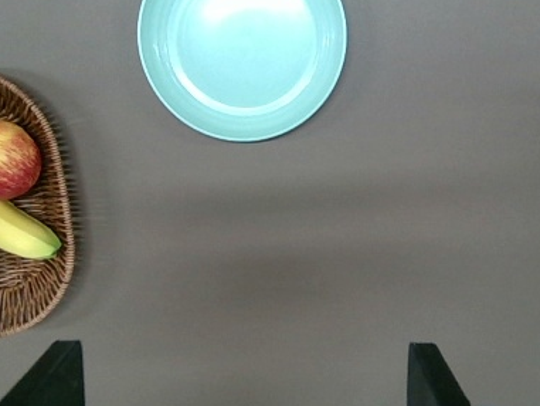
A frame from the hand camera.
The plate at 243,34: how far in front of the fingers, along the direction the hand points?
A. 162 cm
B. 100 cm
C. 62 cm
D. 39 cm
D
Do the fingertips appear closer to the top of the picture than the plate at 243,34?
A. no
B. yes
A
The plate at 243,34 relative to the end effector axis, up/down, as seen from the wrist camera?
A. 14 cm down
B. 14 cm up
B
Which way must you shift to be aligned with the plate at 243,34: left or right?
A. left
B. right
A
